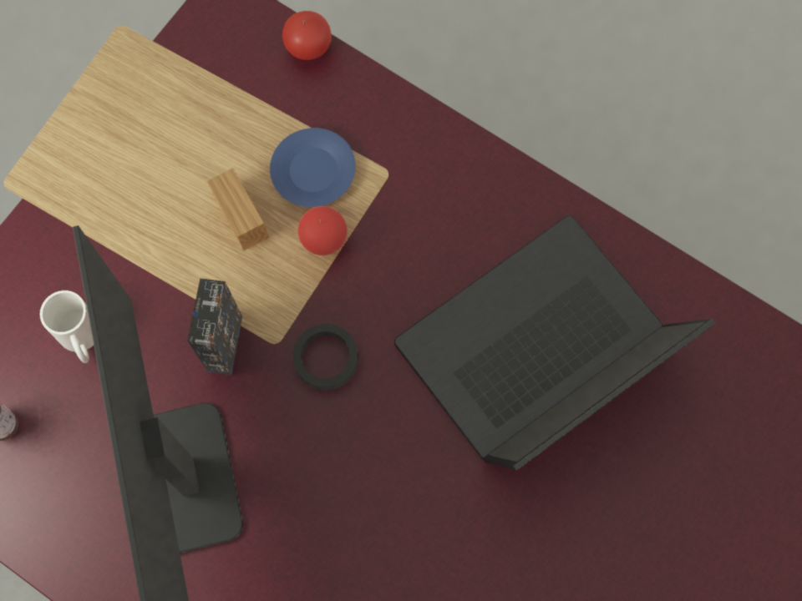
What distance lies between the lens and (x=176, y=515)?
2.206m

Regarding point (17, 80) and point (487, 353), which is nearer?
point (487, 353)

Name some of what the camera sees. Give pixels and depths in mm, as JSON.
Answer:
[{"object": "laptop", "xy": [539, 345], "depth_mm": 2261}, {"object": "box", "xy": [215, 326], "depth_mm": 2121}]

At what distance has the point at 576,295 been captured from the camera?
2283mm

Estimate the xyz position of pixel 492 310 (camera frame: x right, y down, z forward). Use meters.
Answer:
(0.144, 0.015, 2.283)

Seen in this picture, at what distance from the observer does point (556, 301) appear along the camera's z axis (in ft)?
7.484

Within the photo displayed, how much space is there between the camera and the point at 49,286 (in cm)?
233.9

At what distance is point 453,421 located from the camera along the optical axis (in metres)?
2.240

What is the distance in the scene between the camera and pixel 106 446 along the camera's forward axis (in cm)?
225.4

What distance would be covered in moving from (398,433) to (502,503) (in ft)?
0.632

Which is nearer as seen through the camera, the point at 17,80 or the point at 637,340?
the point at 637,340

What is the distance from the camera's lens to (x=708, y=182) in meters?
3.167

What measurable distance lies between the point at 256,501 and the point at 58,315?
433 millimetres

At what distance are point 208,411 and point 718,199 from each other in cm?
139.1

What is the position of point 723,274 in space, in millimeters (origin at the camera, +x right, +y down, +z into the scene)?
(687, -56, 3101)

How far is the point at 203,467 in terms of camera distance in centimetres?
222.6

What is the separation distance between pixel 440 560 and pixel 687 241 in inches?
47.85

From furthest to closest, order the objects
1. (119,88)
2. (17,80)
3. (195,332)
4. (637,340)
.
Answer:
(17,80) > (119,88) > (637,340) > (195,332)
